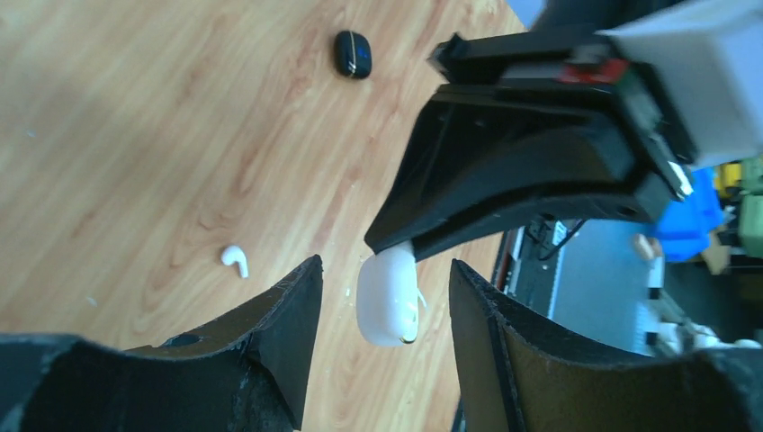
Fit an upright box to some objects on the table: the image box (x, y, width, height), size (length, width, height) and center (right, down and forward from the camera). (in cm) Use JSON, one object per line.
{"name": "black car key fob", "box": [334, 31, 38, 48], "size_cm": [4.9, 3.8, 2.3], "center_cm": [-3.4, -17.9, 44.2]}

